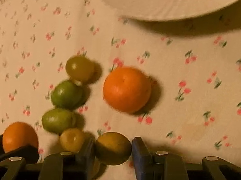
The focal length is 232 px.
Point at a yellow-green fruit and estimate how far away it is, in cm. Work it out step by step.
Position in the image: (113, 148)
Edges: (113, 132), (113, 165)
Span in the image = 165 − 132 = 33 px
Physical span ≈ 2.0 cm
Depth = focal length × physical span / span in the image = 232 × 2.0 / 33 = 14.1 cm
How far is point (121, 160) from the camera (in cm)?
13.2
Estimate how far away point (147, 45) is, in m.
0.233
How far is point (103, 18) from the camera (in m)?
0.278
